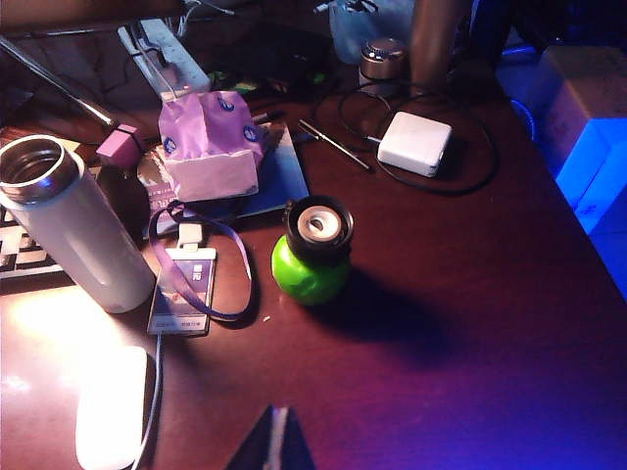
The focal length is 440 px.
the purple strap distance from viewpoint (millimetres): 498
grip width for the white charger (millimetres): 79
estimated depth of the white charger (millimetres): 576
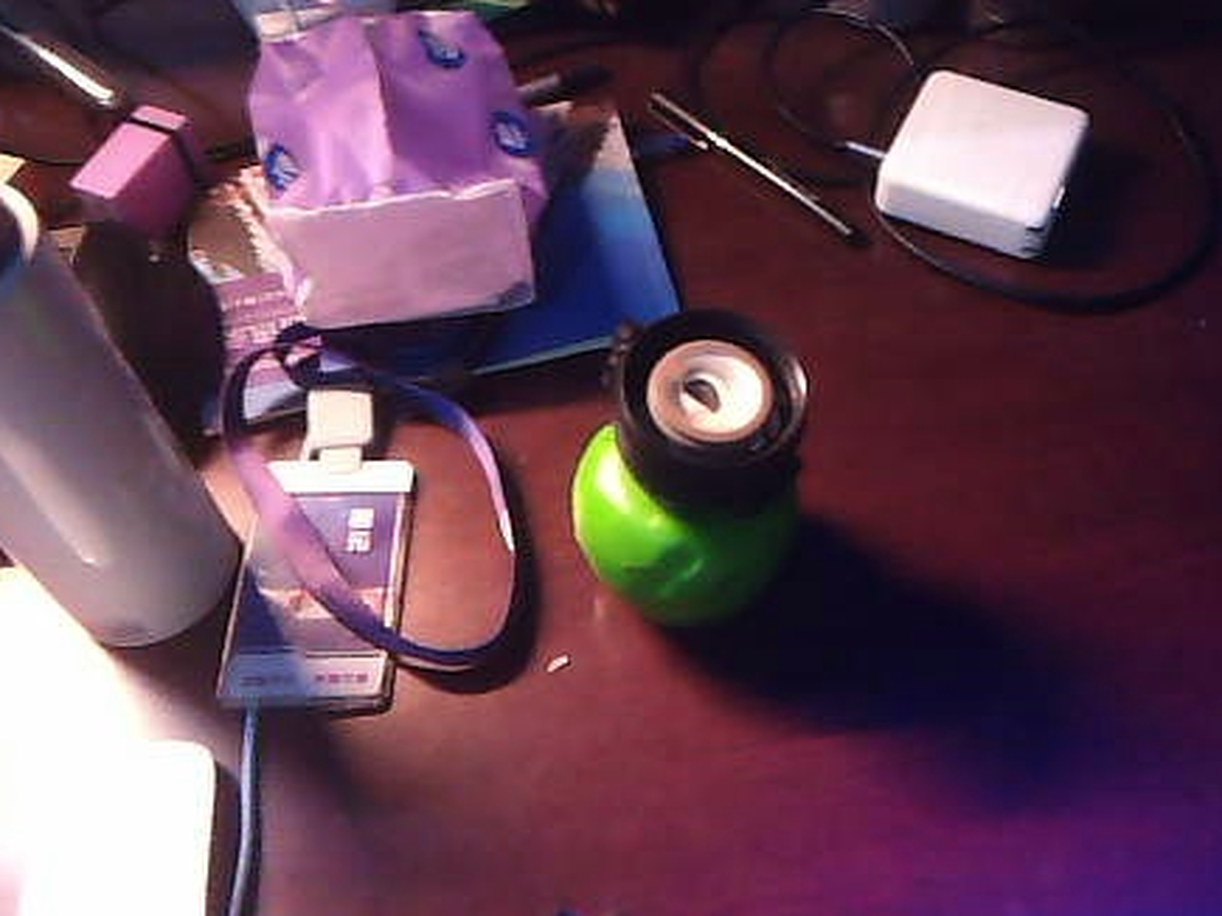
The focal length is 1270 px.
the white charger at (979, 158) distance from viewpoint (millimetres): 580
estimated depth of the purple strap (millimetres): 497
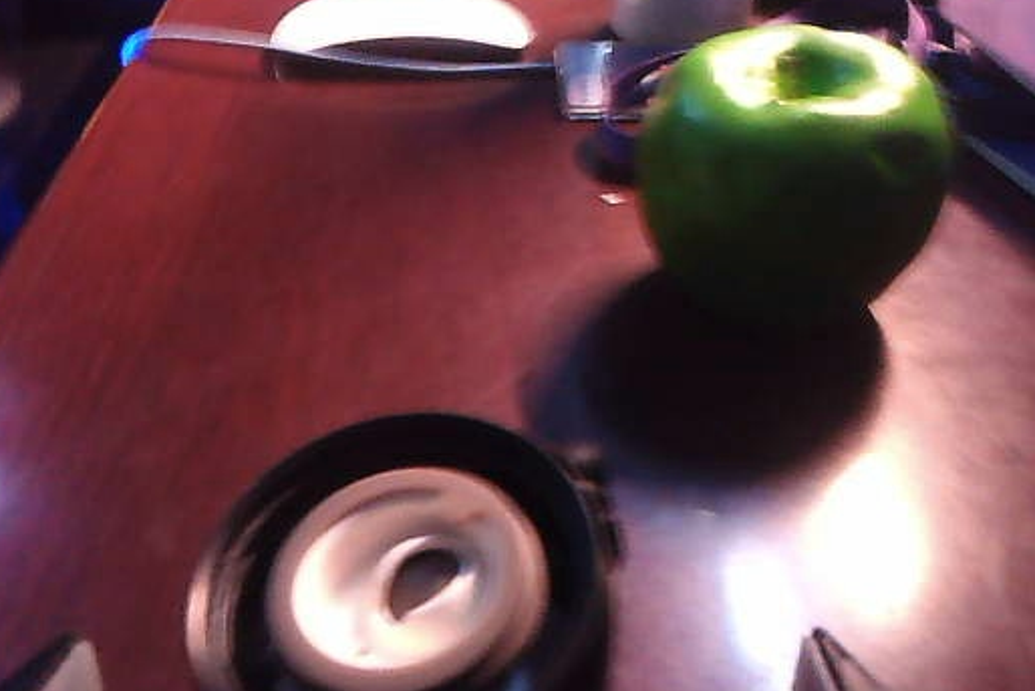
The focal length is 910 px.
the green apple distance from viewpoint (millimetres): 209
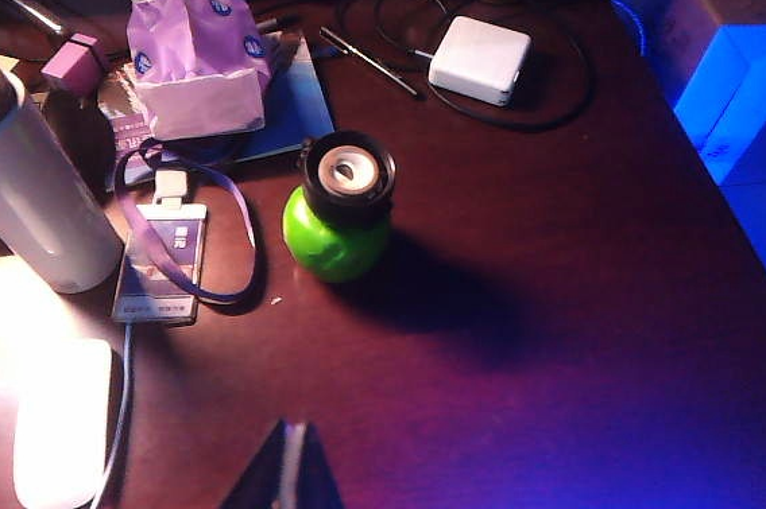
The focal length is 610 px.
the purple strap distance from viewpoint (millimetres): 500
